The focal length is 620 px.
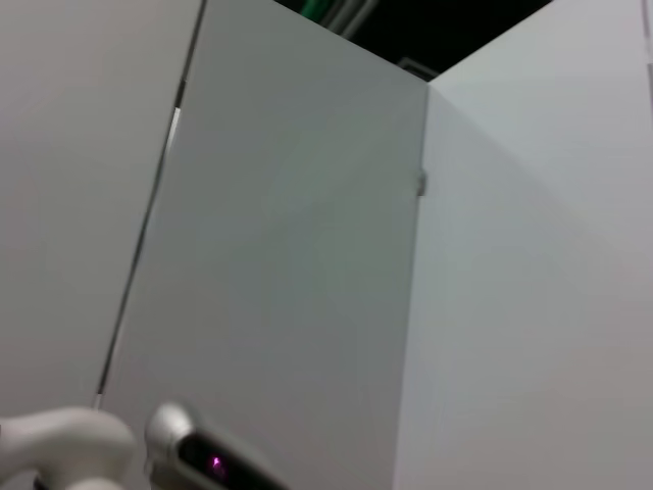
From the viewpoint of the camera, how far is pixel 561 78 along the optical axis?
77.8 centimetres

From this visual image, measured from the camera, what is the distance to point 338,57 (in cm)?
95.3

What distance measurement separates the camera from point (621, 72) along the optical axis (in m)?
0.702

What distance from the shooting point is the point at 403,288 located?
0.912m

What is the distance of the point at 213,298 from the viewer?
0.773 metres

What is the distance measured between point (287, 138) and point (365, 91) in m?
0.168

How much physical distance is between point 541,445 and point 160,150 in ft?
1.863

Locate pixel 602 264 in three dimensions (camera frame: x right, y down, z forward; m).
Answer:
(0.282, 0.019, 0.654)

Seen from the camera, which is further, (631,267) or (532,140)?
(532,140)

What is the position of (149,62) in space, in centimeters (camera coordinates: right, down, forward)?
(-23.9, -23.9, 81.0)

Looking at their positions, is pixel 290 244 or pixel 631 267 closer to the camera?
pixel 631 267

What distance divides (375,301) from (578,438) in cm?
33.6

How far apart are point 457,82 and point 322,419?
21.49 inches

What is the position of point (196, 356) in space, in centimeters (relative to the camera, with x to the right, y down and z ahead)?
(-16.4, 13.2, 74.3)

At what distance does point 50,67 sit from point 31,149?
10.9cm

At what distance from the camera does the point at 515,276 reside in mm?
751

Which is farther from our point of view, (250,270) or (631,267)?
(250,270)

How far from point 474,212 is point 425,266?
0.112m

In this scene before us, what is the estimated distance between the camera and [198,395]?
2.399 ft

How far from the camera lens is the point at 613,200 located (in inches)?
26.16

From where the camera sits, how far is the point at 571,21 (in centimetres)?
79.1
